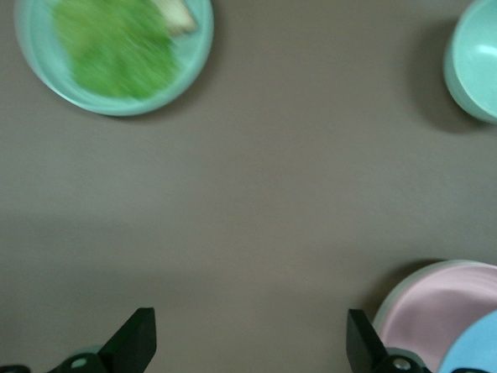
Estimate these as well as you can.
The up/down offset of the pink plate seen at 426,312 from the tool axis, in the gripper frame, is 6.8 centimeters down.
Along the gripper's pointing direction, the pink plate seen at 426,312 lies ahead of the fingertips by 17.5 centimeters.
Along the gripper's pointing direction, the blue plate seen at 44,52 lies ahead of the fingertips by 19.2 centimeters.
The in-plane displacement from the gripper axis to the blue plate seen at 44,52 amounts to 22.8 centimeters left and 20.6 centimeters up.
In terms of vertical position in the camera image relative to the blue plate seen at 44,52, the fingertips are further down.
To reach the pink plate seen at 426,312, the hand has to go right.
